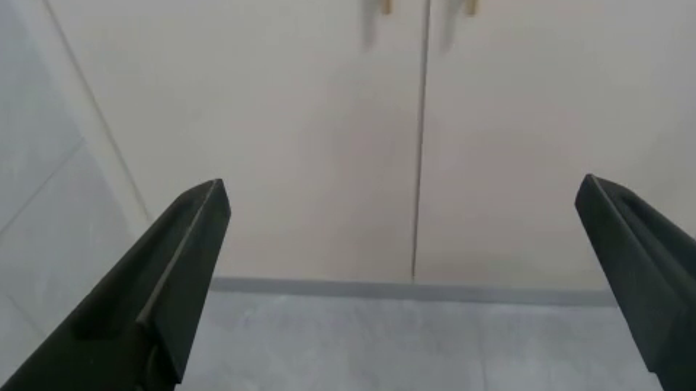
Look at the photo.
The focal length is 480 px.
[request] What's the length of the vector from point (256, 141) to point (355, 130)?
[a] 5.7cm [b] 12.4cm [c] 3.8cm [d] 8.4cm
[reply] b
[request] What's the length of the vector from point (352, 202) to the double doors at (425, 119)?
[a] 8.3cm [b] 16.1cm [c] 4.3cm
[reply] b
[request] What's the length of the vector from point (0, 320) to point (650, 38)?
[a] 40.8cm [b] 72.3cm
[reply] b
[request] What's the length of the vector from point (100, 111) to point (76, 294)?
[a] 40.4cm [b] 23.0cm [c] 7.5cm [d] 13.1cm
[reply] b
